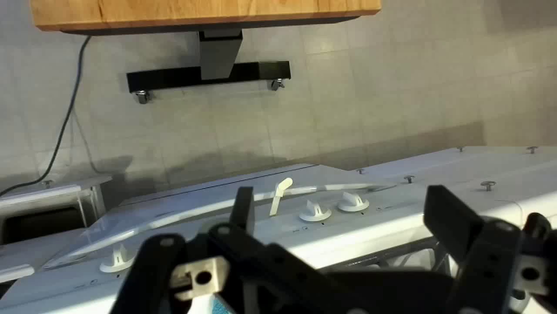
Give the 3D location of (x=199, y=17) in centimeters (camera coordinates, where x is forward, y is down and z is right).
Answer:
(56.4, -24.9, -14.1)

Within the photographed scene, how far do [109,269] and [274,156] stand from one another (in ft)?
3.27

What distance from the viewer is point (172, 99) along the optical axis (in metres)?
1.32

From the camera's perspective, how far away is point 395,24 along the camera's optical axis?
1.54m

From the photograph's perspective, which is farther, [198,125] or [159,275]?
[198,125]

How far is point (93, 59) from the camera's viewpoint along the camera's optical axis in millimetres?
1246

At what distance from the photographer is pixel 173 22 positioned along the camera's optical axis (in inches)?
21.80

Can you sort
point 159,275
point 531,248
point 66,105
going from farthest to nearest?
point 66,105 > point 531,248 > point 159,275

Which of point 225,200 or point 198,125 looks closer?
point 225,200

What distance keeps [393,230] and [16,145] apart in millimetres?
1366

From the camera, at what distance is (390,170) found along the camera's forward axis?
47.72 inches

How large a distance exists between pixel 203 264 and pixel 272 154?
51.84 inches

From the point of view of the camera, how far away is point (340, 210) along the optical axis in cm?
57.5

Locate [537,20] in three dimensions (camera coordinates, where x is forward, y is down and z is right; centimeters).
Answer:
(173.4, -74.8, 139.5)

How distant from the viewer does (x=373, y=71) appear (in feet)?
4.98

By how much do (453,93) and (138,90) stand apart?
4.862 ft

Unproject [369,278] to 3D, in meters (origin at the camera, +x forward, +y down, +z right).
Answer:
(0.093, 0.035, 0.026)

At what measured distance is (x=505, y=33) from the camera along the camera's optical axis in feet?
5.54

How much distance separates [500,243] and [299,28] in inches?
57.52

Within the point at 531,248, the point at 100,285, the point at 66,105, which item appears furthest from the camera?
the point at 66,105

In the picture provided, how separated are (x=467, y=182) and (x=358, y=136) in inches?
28.09

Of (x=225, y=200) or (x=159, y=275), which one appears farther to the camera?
(x=225, y=200)

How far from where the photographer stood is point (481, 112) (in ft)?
5.48
